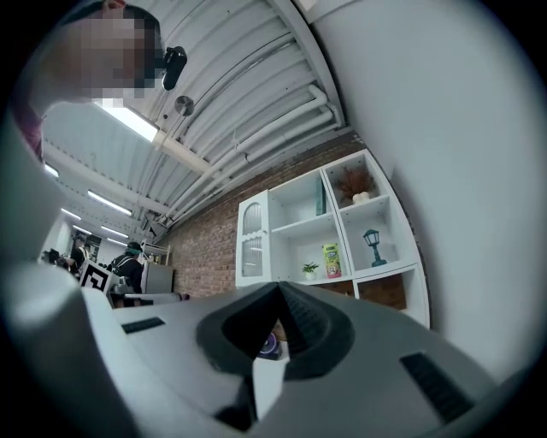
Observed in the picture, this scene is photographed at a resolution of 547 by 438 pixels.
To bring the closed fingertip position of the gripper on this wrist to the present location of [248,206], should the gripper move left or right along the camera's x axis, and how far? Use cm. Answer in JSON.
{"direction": "left", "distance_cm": 21.6}

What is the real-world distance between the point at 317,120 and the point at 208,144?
1.460 meters

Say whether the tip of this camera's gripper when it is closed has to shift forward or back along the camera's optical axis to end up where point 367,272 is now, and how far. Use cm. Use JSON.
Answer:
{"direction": "forward", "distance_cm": 34.4}

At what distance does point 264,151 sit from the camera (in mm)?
1313

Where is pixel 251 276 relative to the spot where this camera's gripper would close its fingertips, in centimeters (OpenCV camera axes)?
(-14.4, 31.4, 63.7)

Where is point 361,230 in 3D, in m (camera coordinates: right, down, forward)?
(0.528, 0.084, 0.717)

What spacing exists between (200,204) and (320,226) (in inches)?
85.62

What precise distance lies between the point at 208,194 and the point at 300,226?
1.771m

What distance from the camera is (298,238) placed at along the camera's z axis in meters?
0.942

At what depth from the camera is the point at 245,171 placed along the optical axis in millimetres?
1573

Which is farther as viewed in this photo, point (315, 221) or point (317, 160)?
point (317, 160)

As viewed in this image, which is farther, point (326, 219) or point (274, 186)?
point (274, 186)

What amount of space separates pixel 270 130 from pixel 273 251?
42.66 inches

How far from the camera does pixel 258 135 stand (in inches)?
44.94

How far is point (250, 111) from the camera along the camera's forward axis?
1.250 m

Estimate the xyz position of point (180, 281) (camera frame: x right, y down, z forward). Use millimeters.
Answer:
(-1740, 1181, 1887)

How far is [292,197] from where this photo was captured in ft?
3.321

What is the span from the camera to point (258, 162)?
4.887 feet

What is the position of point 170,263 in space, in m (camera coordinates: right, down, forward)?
(-2.482, 1.101, 2.429)

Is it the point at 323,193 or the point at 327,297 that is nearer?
the point at 327,297

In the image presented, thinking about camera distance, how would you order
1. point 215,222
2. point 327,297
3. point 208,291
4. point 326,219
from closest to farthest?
point 327,297 → point 326,219 → point 208,291 → point 215,222

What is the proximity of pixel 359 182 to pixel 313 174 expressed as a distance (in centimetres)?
29.3

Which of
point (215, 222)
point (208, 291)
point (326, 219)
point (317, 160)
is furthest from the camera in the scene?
point (215, 222)

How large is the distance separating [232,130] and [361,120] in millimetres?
1455

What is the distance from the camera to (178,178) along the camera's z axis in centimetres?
203.0

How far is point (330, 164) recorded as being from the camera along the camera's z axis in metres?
0.737

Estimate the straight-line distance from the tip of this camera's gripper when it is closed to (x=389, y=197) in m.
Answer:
0.684
